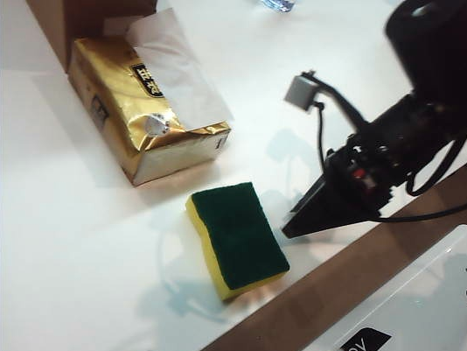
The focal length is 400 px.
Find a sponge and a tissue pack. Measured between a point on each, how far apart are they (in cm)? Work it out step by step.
Sponge: at (245, 258), depth: about 37.8 cm
Tissue pack: at (151, 144), depth: about 35.5 cm
Gap across the image: about 13.2 cm
Depth gap = 37.8 - 35.5 = 2.3 cm
Distance = sqrt(gap across the image^2 + depth gap^2) = sqrt(13.2^2 + 2.3^2) = 13.4 cm
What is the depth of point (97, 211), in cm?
36.5
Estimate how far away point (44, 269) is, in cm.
32.6
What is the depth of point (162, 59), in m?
0.396
